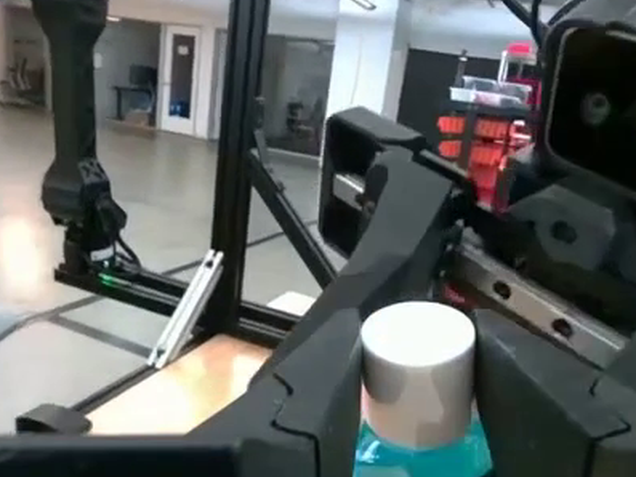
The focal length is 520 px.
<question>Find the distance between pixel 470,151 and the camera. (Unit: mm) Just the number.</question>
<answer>2453</answer>
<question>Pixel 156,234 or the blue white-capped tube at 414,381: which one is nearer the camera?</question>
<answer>blue white-capped tube at 414,381</answer>
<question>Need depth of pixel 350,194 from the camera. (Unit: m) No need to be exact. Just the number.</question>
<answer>0.19</answer>
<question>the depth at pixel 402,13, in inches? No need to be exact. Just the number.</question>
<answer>201</answer>
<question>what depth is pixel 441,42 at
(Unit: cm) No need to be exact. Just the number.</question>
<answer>506</answer>
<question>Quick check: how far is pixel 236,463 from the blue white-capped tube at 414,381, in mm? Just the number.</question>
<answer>60</answer>
